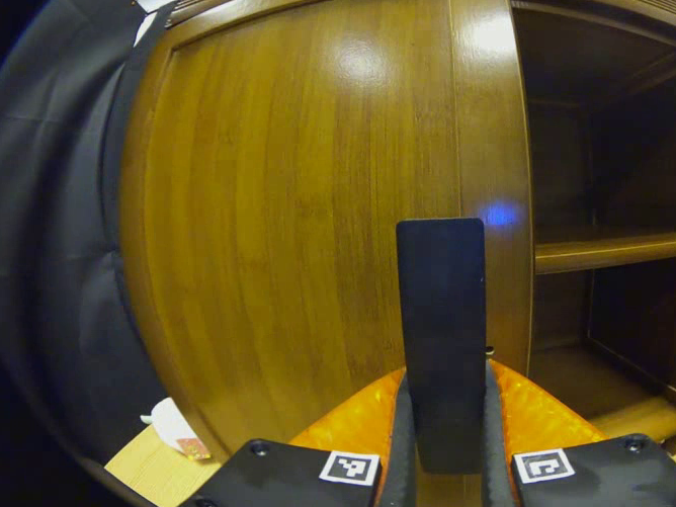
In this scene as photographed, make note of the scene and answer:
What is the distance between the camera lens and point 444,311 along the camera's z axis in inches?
4.47

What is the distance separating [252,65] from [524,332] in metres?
0.253

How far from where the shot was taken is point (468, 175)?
14.2cm

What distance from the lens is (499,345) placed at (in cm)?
14.7

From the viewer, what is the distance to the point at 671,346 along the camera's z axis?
0.754 feet

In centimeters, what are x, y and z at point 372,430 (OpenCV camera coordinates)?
(0.6, 6.9, 9.7)

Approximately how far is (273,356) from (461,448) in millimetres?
137

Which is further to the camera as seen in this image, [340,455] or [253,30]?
[253,30]

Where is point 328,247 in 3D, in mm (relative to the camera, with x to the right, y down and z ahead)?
(-6, -4, 183)

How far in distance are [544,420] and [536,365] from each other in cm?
49.2

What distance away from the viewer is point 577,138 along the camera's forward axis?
422mm

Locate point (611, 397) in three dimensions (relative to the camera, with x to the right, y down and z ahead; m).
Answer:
(0.347, 0.249, 0.288)

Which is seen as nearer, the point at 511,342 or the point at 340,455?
the point at 340,455

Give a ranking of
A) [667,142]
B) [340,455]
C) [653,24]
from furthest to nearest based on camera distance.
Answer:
[667,142]
[653,24]
[340,455]

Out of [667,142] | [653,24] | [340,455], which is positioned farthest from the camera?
[667,142]

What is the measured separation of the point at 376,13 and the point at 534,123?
440 mm

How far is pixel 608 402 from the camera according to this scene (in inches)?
11.06

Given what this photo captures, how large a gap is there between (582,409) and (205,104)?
55.4 cm

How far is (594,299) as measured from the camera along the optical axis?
1.479ft

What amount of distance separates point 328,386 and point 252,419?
104mm

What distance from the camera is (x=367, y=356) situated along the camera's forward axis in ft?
0.603

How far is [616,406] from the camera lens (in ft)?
0.866

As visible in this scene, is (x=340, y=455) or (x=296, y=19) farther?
(x=296, y=19)
